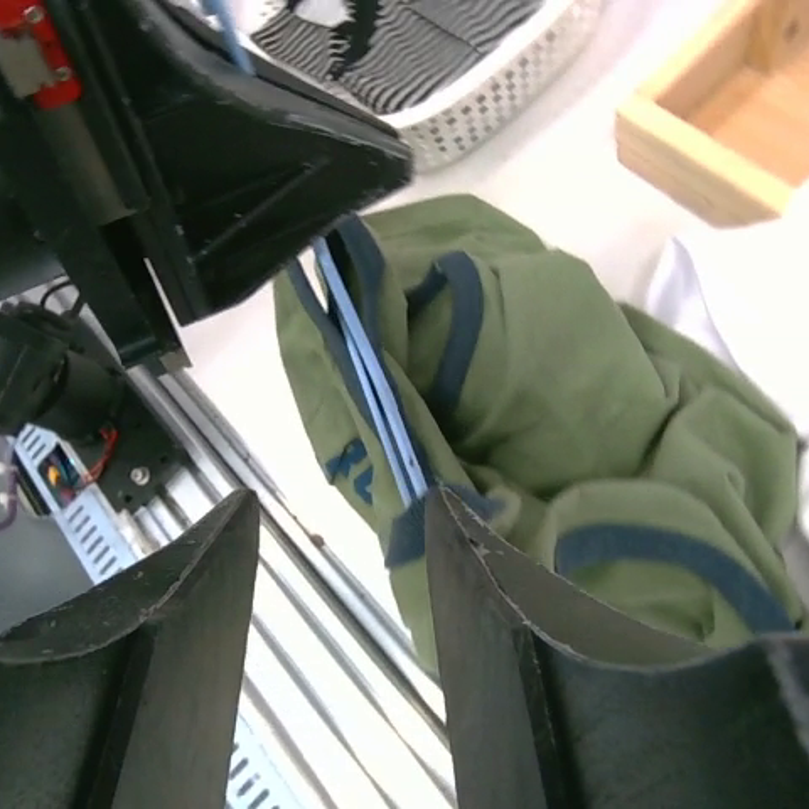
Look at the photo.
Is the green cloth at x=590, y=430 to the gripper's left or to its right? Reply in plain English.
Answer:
Aligning the TCP with the green cloth requires a shift to the right.
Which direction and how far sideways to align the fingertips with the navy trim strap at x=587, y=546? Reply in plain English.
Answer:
The left/right displacement of the navy trim strap at x=587, y=546 relative to the tool tip is 108 mm to the right.
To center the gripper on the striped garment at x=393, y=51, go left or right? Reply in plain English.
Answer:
To grasp the striped garment, the jaws have to slide right.
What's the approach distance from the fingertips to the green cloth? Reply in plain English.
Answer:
The along-axis distance from the fingertips to the green cloth works out to 119 mm.
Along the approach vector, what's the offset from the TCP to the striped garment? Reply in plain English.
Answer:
Along the gripper's pointing direction, the striped garment lies ahead of the fingertips by 436 mm.
